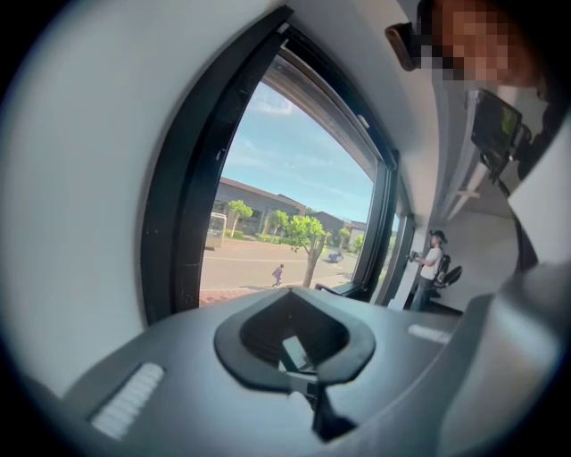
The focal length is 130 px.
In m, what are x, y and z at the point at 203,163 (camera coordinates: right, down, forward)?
(-0.120, -0.091, 0.168)

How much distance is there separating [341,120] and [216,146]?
1.768ft

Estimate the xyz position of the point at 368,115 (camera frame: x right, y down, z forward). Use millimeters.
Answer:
(308, -420, 378)

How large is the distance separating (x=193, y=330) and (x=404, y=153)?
1.038 metres

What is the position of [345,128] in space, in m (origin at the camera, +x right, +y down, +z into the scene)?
(0.257, -0.427, 0.481)

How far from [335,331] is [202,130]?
26.1 cm

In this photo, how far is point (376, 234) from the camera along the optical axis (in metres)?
0.654

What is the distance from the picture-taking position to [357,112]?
0.357 m

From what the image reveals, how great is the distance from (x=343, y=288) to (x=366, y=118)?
758 millimetres

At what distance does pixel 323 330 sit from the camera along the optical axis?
69 millimetres

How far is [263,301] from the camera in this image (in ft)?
0.271

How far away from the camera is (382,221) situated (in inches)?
25.30

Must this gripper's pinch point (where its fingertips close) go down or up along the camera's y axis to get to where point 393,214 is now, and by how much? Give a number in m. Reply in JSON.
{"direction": "up", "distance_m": 0.119}

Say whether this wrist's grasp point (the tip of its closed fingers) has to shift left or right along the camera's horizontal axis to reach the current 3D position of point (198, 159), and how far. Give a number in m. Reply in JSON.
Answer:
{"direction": "left", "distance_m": 0.133}

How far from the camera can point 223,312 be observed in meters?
0.065

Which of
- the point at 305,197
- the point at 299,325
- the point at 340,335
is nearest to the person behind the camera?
the point at 340,335

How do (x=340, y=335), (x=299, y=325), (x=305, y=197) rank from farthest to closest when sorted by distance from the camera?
(x=305, y=197) > (x=299, y=325) > (x=340, y=335)

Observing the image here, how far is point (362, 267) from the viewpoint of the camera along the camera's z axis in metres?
0.677

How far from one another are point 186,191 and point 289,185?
0.299m

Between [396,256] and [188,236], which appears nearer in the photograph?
[188,236]

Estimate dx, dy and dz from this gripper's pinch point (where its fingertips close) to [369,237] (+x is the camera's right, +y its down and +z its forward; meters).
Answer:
(0.450, 0.010, 0.563)

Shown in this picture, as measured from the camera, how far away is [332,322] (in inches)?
2.48

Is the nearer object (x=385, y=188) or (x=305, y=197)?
(x=305, y=197)

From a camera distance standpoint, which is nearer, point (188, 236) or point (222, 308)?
point (222, 308)

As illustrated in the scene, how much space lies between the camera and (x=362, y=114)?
36.7cm

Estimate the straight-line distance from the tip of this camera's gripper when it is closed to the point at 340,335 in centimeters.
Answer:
5.7

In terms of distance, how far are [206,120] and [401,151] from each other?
94.4 cm
